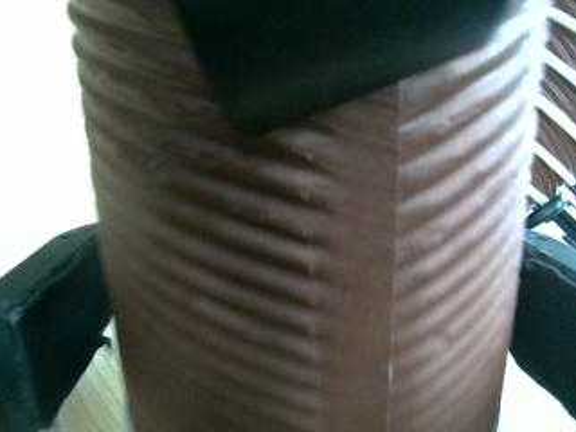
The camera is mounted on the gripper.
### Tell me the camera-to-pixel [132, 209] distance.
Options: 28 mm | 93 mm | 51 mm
51 mm

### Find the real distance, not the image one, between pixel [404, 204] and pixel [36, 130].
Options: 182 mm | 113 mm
182 mm

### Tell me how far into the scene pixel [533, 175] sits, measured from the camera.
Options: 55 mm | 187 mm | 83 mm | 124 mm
187 mm

